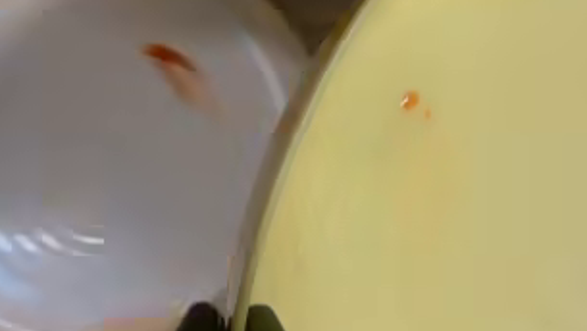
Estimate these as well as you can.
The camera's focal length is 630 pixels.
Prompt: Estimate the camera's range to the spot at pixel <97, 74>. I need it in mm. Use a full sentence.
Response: Relative to the camera, the spot at pixel <97, 74> sits at a depth of 253mm.

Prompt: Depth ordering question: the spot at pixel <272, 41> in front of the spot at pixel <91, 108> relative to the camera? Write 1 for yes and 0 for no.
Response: 0

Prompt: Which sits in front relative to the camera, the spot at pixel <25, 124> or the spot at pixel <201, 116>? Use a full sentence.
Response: Of the two, the spot at pixel <25, 124> and the spot at pixel <201, 116>, the one nearest the camera is the spot at pixel <25, 124>.

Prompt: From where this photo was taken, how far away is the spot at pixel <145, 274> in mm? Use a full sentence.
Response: Along the camera's viewing axis, the spot at pixel <145, 274> is 284mm out.

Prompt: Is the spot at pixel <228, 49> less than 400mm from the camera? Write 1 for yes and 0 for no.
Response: 1

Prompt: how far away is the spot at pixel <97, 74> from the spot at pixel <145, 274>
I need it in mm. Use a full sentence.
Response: distance from the spot at pixel <145, 274> to the spot at pixel <97, 74> is roughly 94mm

